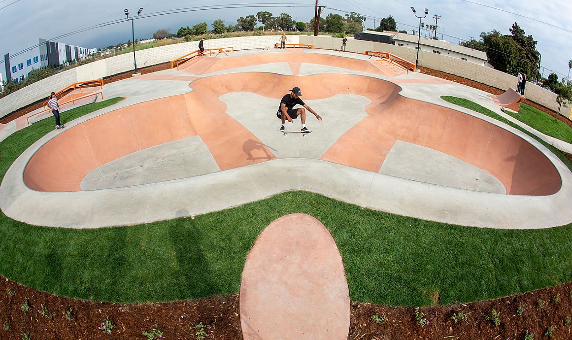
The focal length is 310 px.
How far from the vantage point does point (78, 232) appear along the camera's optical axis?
8.22 m

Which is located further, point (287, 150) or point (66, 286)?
point (287, 150)

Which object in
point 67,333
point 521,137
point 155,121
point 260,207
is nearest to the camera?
point 67,333

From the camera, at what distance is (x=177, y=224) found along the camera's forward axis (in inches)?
324

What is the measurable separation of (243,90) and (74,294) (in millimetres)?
18424

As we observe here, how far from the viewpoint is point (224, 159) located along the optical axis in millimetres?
14859

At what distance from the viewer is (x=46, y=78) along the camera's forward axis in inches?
998

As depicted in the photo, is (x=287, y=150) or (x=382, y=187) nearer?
(x=382, y=187)

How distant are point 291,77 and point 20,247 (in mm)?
17795

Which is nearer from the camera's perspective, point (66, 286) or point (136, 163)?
point (66, 286)

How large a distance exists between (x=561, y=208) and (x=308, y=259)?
7.92m

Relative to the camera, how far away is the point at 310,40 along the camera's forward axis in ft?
135

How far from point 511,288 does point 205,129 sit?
15.4 m

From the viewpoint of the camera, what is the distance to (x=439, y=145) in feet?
53.8

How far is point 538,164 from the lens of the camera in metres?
12.6

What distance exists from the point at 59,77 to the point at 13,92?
10.7 feet

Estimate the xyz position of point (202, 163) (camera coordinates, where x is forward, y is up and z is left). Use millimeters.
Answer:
(14807, 315, 3914)

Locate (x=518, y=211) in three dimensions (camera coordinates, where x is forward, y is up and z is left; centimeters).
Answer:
(886, -117, -661)

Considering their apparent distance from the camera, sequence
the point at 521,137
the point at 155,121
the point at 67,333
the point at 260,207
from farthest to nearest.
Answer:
1. the point at 155,121
2. the point at 521,137
3. the point at 260,207
4. the point at 67,333

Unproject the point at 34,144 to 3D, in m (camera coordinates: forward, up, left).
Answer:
(13.75, 1.11, 10.93)

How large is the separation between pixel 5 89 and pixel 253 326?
106ft

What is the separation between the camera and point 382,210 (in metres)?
8.65

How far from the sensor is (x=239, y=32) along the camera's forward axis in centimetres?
5874
